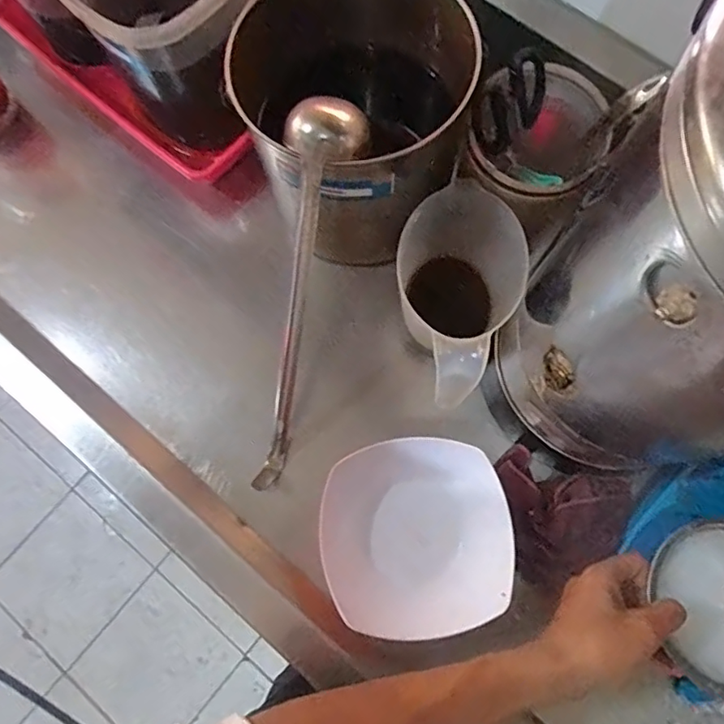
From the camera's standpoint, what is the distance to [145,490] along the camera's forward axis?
0.57 metres

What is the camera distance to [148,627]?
131.4 centimetres

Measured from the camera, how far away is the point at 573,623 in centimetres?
43.1

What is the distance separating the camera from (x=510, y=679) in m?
0.40

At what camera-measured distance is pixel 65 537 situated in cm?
137.5

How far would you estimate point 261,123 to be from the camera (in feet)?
1.83

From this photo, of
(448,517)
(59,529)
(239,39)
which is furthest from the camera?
(59,529)

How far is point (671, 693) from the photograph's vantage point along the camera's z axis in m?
0.51

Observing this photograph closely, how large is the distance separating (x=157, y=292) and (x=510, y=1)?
48.0 centimetres

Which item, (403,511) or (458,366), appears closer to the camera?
(458,366)

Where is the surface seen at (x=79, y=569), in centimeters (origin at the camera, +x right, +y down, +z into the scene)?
(-69.8, 51.4, 136.0)

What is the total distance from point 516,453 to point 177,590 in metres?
1.09

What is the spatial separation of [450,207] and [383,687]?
0.41m

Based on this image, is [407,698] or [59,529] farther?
[59,529]

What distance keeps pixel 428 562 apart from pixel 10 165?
703mm

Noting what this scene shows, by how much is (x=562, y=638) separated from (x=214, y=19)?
1.953ft

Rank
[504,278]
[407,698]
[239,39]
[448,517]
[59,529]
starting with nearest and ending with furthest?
[407,698] < [239,39] < [448,517] < [504,278] < [59,529]

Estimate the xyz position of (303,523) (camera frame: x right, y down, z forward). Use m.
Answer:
(-0.061, 0.167, 0.569)

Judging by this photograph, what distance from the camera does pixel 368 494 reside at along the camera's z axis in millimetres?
550

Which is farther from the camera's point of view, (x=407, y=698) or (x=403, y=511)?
(x=403, y=511)

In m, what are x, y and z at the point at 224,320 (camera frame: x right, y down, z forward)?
(-0.164, -0.050, 0.656)

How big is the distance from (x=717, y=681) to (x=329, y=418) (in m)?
0.40

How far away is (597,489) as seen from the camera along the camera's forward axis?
53.3 centimetres
